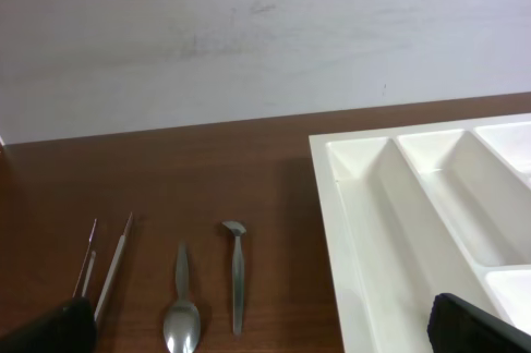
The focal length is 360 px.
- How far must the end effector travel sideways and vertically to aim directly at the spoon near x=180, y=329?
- Left 6.2 centimeters, down 13.4 centimeters
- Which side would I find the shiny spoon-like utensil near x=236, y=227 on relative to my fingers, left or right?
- Left
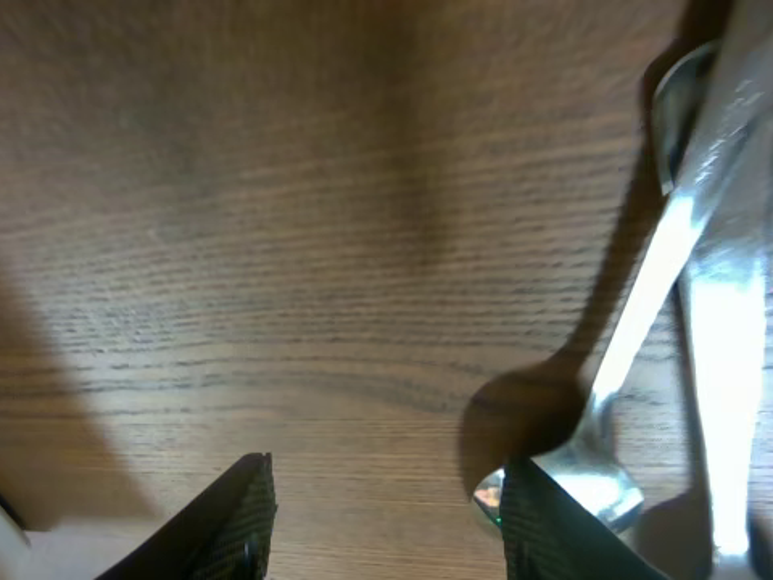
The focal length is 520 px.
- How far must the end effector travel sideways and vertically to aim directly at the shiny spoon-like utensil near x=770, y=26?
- Right 6.2 centimeters, up 7.5 centimeters
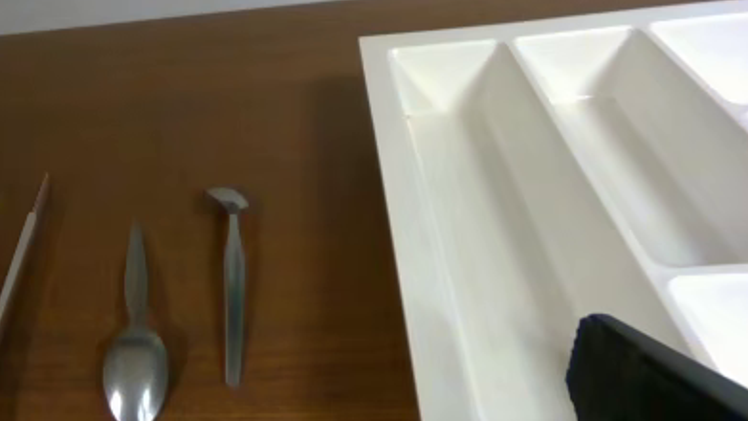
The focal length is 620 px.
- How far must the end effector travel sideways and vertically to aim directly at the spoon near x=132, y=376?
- Left 6.2 centimeters, down 13.4 centimeters
